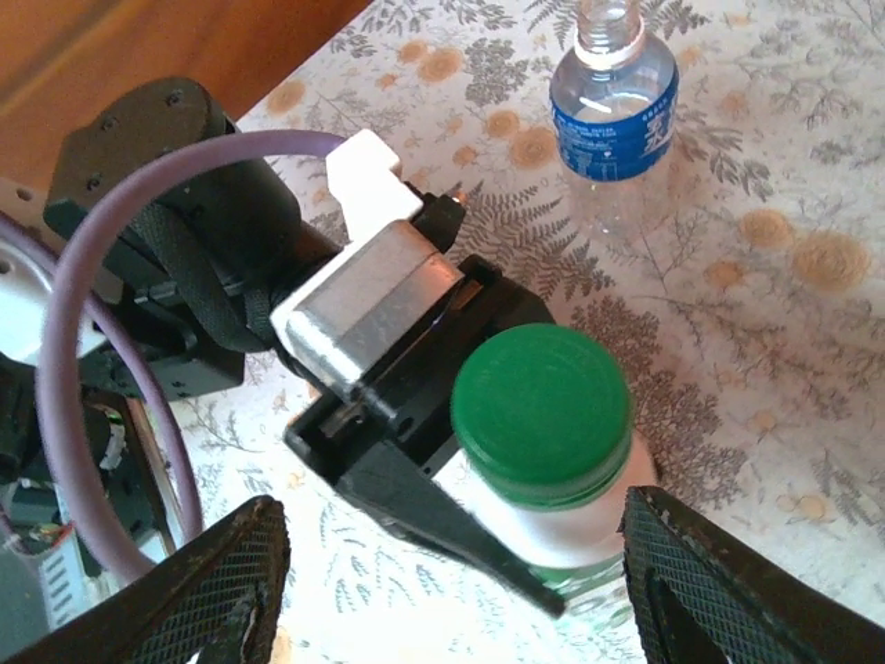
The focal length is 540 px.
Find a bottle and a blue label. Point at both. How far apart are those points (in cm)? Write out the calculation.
Bottle: at (616, 82), depth ≈ 25.5 cm
Blue label: at (603, 151), depth ≈ 27.5 cm
Difference across the image ≈ 2.6 cm
Depth difference = 27.5 − 25.5 = 2.0 cm
Straight-line distance = √(difference across the image² + depth difference²) = √(2.6² + 2.0²) = 3.3 cm
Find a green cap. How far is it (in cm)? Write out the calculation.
Location: (542, 421)
Opposite edges: (542, 324), (542, 506)
Size in pixels = 506 − 324 = 182 px
Physical size ≈ 4.1 cm
Depth = focal length × physical size / size in pixels = 540 × 4.1 / 182 = 12.2 cm
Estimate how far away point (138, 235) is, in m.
0.184
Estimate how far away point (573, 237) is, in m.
0.376
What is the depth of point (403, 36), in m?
0.529
